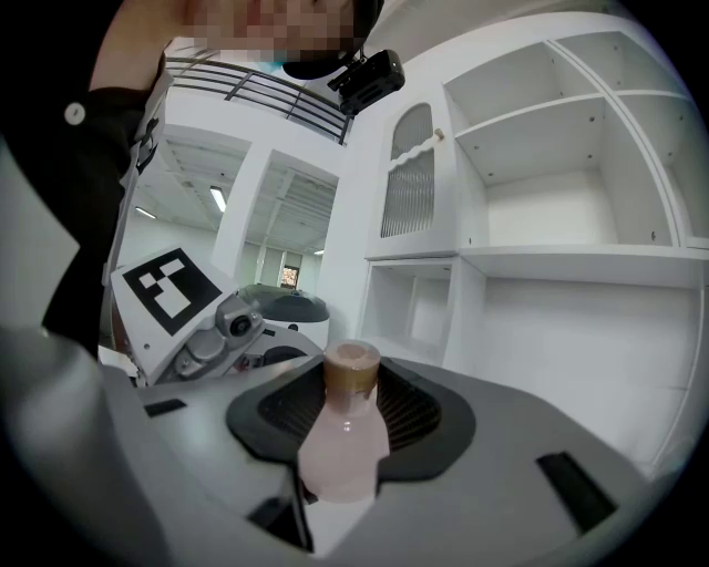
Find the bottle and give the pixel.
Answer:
[341, 444]

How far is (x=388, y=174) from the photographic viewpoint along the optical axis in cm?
50.5

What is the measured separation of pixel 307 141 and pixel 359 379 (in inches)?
84.59

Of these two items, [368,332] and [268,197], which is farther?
[268,197]

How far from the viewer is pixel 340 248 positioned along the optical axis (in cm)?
134.2

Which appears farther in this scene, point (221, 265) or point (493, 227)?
point (221, 265)

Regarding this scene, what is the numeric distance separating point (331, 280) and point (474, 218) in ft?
3.769

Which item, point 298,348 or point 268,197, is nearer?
point 298,348

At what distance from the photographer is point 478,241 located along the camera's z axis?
14.26 inches

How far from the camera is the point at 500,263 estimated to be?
280 mm

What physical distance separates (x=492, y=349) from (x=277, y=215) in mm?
3915

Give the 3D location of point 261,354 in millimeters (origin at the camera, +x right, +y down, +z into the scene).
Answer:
(-76, 60, 121)

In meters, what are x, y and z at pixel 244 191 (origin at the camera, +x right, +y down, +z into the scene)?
(-0.967, -0.798, 1.215)

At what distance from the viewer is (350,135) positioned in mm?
1686

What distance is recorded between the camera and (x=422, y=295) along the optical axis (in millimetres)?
631

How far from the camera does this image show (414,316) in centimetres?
64.4

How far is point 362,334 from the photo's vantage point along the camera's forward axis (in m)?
0.519

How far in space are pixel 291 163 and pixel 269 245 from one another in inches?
141.19
